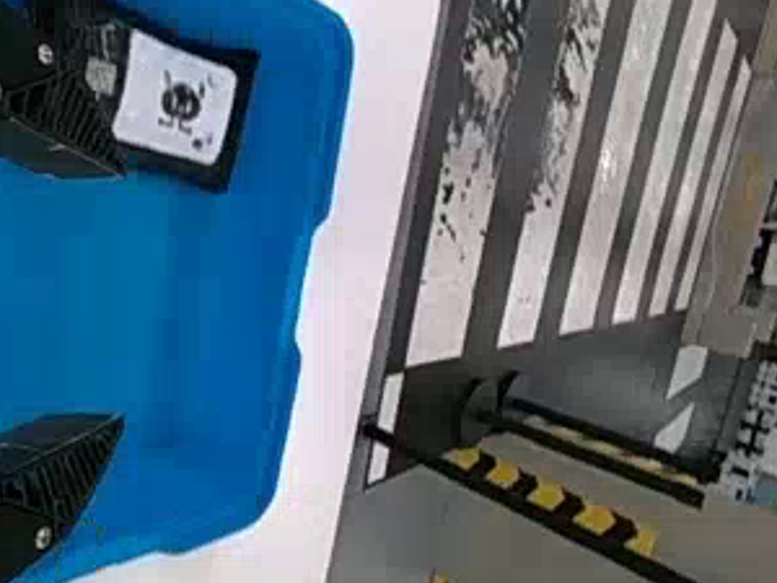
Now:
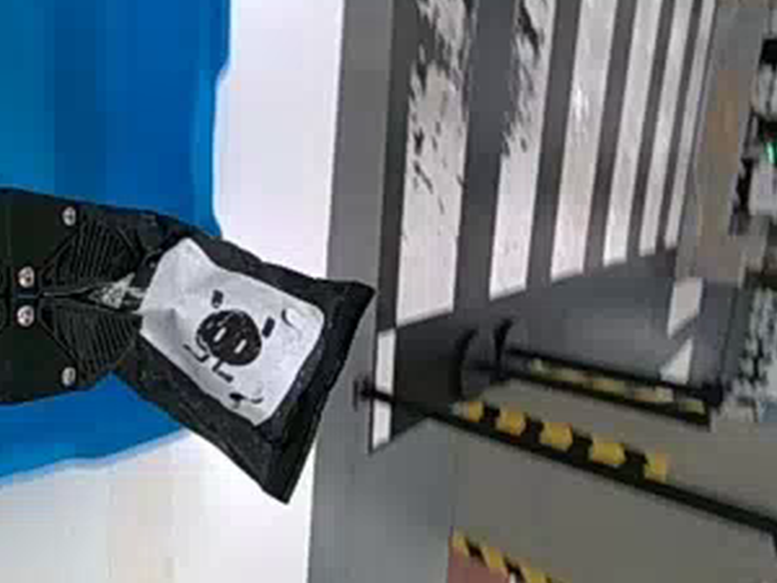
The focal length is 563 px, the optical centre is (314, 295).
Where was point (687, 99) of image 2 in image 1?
[712, 169]
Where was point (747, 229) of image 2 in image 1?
[758, 300]
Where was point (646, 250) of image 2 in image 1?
[655, 313]
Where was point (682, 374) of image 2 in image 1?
[677, 441]
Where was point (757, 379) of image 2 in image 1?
[753, 451]
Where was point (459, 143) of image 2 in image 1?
[487, 197]
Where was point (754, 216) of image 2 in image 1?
[767, 288]
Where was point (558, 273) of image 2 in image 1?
[566, 328]
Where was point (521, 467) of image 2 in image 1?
[508, 524]
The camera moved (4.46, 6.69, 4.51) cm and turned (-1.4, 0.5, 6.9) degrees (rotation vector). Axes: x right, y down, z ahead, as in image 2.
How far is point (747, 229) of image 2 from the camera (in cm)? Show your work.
Match in image 1: (758, 300)
Lens distortion: small
With the camera's turn undone = (758, 300) rotated by (1.4, -0.5, -6.9) degrees = (747, 233)
Parallax in y = 233 − 229 = 4 px, too small to triangulate
Estimated depth ≈ 744.3 cm
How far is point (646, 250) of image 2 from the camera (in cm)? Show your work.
Match in image 1: (655, 313)
Lens distortion: small
With the camera's turn undone = (655, 313) rotated by (1.4, -0.5, -6.9) degrees = (647, 259)
Parallax in y = 259 − 250 = 9 px, too small to triangulate
Estimated depth ≈ 456.1 cm
